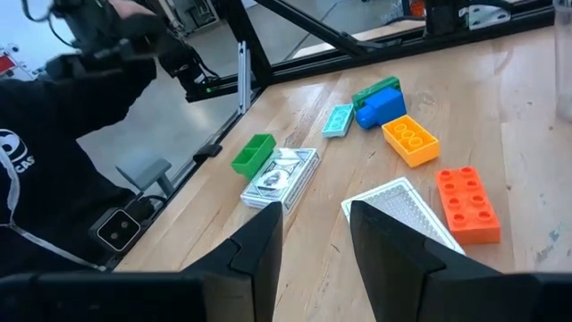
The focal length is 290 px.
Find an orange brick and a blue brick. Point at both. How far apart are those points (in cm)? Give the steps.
Orange brick: at (474, 224), depth ≈ 20.8 cm
Blue brick: at (382, 110), depth ≈ 35.9 cm
Offset in the image plane ≈ 11.1 cm
Depth offset = 35.9 - 20.8 = 15.1 cm
Total distance = √(offset in the image plane² + depth offset²) = √(11.1² + 15.1²) = 18.7 cm
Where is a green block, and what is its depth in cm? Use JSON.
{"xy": [247, 164], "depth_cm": 36.4}
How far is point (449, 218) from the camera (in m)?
0.219
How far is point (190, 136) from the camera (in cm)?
272.7
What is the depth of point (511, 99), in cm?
31.4
